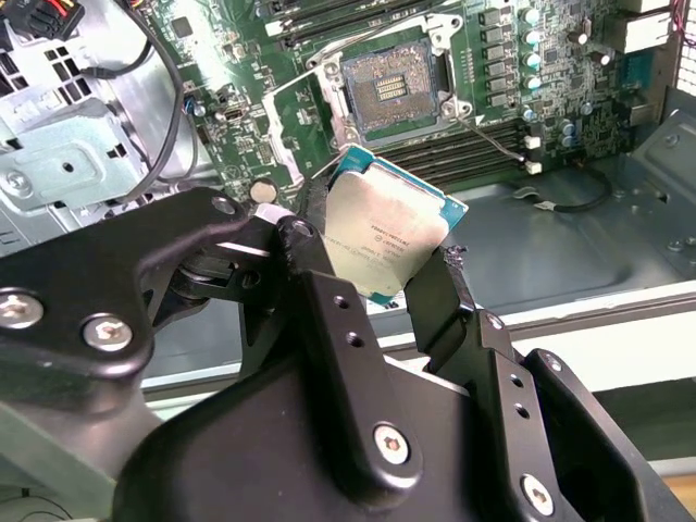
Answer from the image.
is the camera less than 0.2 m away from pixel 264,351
Yes
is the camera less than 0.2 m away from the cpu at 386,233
Yes
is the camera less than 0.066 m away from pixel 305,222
No
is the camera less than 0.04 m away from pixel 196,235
No
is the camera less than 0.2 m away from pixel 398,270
Yes
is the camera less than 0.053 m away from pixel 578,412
No
